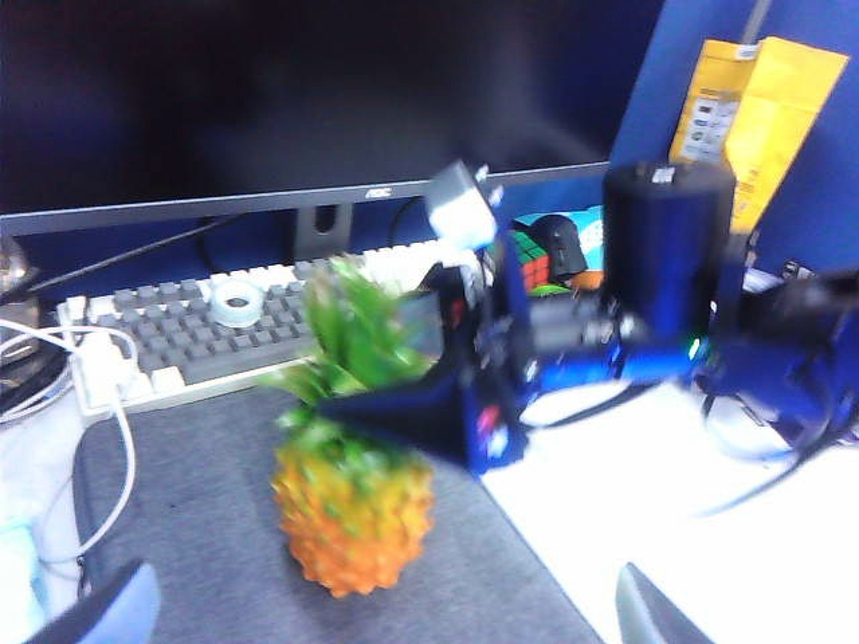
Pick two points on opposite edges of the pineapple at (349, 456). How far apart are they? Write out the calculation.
Physical size: about 20.4 cm
Endpoints: (344, 259), (354, 590)
Size in the image = sqrt((354 - 344)^2 + (590 - 259)^2) = 331 px
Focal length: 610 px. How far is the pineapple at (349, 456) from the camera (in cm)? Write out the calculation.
Distance = focal length * physical size / size in the image = 610 * 20.4 / 331 = 37.6 cm
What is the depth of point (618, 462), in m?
0.57
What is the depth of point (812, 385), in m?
0.29
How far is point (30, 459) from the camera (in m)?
0.47
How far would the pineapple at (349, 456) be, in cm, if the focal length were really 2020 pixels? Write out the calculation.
Distance = focal length * physical size / size in the image = 2020 * 20.4 / 331 = 124.5 cm
